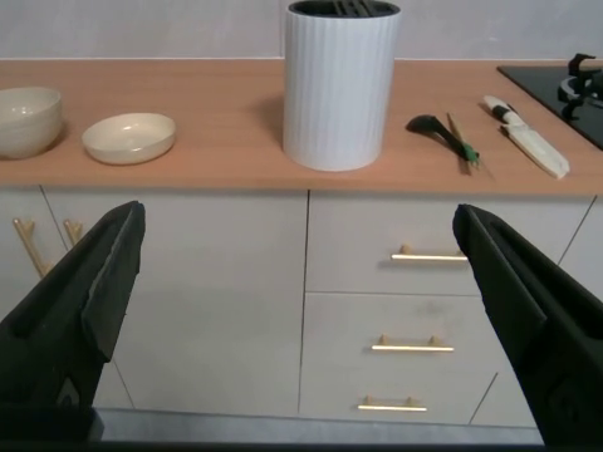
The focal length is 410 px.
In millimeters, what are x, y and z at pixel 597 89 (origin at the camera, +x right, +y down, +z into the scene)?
(524, -242, 764)

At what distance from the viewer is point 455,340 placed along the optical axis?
0.740 meters

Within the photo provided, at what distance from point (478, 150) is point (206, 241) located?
0.405 metres

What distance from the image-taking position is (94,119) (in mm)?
654

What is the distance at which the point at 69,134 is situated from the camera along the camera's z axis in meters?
0.609

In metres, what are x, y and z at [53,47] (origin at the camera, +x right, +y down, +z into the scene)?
(-0.587, -0.425, 0.936)

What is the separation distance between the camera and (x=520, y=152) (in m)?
0.588

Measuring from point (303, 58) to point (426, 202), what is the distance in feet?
0.799

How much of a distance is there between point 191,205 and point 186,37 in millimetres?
560

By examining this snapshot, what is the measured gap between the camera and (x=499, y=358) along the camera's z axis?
30.63 inches

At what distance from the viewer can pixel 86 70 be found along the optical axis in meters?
0.877

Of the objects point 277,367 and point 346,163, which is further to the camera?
point 277,367

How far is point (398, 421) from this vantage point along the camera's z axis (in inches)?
38.50

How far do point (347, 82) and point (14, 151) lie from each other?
0.440 meters

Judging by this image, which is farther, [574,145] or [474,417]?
[474,417]

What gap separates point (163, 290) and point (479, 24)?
33.47 inches

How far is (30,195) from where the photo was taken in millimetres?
546

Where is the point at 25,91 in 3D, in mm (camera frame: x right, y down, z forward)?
(-410, -202, 586)

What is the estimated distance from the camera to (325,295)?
0.668 meters

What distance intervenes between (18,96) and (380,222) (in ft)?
1.849

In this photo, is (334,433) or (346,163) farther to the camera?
(334,433)
